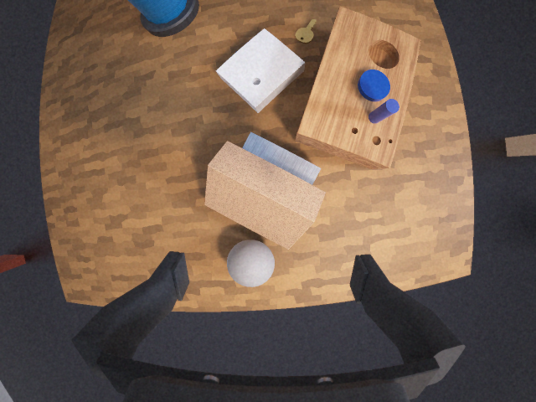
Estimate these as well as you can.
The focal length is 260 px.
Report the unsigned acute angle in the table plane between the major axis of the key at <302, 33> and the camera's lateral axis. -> 60°
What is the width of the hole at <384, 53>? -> 3.6 cm
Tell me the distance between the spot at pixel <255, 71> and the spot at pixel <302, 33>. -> 9.4 cm
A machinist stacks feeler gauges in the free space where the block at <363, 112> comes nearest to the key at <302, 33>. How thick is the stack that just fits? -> 2.1 cm
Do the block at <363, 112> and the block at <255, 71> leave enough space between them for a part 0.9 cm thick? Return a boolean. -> True
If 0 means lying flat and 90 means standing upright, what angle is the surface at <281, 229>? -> 50°
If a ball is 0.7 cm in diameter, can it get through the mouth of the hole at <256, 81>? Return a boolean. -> True
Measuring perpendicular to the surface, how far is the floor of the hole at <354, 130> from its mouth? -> 0.7 cm
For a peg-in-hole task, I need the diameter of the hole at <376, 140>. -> 1.0 cm
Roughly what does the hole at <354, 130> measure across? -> 0.7 cm
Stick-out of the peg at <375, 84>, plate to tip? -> 0.9 cm
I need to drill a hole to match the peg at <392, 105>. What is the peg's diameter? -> 1.3 cm
